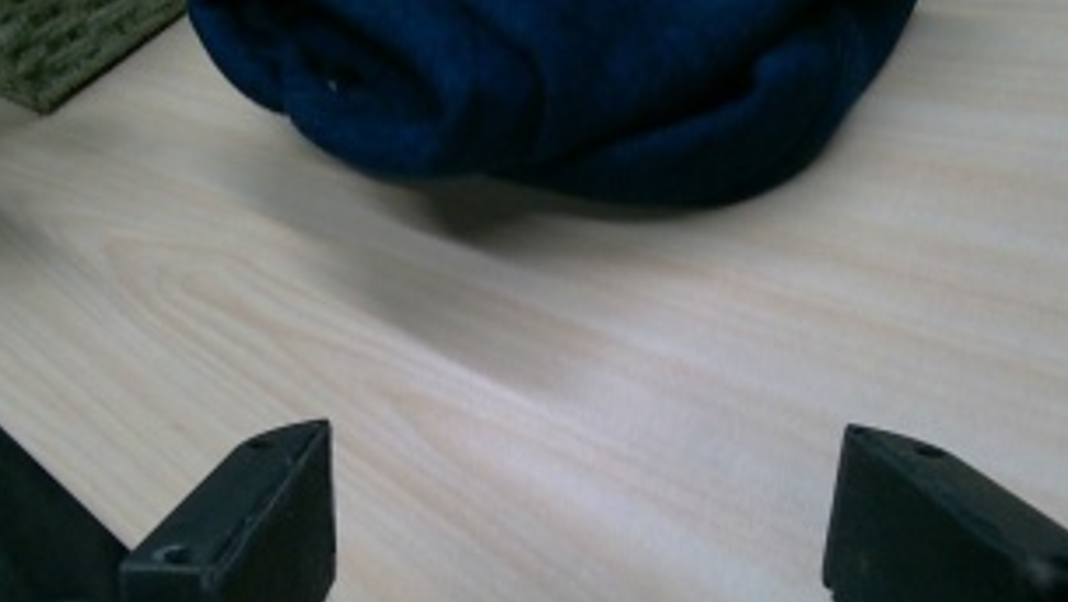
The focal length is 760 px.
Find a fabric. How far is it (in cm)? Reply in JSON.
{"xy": [653, 99], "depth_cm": 17.6}
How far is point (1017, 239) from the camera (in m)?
0.168
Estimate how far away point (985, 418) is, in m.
0.147
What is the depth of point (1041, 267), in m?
0.162
